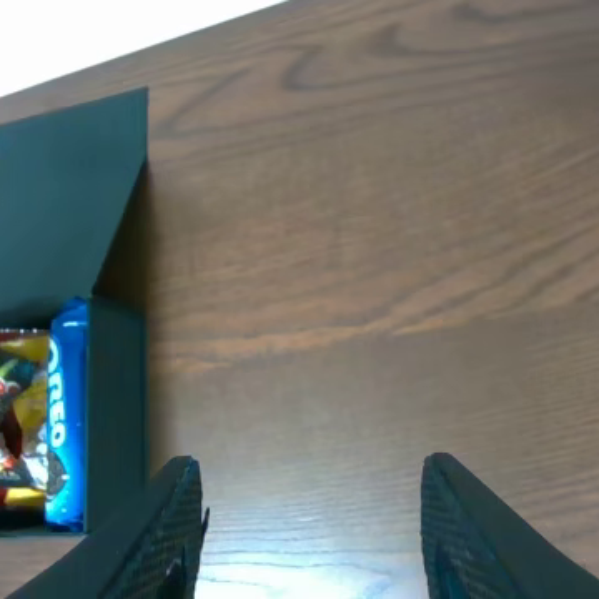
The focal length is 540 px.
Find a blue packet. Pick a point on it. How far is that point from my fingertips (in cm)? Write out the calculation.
Where the fingertips would meet: at (303, 495), depth ≈ 9.5 cm
Blue packet: at (67, 360), depth ≈ 42.7 cm
Ahead = object depth - fingertip depth = 42.7 - 9.5 = 33.2 cm
Right of the fingertips ≈ -18.8 cm
Down from the fingertips ≈ 1.6 cm
Straight-line distance = sqrt(ahead^2 + right^2 + down^2) = sqrt(33.2^2 + (-18.8)^2 + 1.6^2) = 38.2 cm
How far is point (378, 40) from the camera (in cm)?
49.8
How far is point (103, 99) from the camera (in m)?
0.575
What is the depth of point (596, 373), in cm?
39.0
